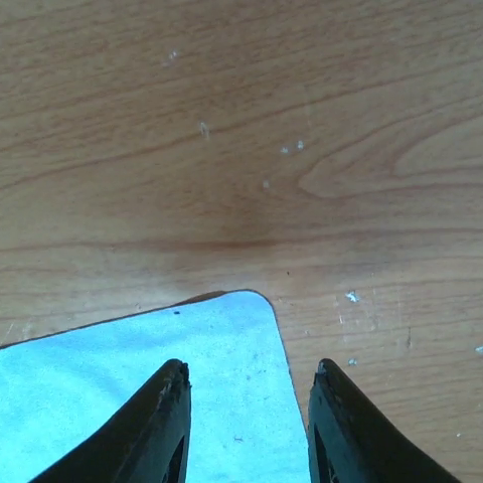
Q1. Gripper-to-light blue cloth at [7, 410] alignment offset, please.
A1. Left: 0.079 metres / down: 0.035 metres

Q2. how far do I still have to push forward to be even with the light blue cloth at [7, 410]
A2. Around 0.016 metres

